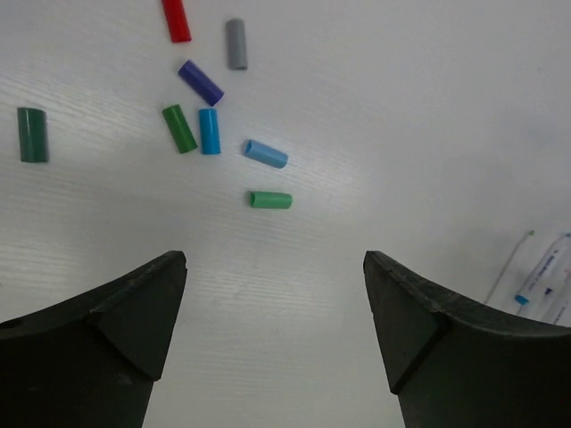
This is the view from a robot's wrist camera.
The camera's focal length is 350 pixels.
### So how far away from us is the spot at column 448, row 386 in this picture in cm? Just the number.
7.5

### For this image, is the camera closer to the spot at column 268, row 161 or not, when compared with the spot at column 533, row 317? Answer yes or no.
yes

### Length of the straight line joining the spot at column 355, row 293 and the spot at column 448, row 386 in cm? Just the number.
24.2

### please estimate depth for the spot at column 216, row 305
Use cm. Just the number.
26.2

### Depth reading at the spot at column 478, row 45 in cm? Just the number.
32.1

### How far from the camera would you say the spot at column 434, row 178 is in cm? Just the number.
32.8

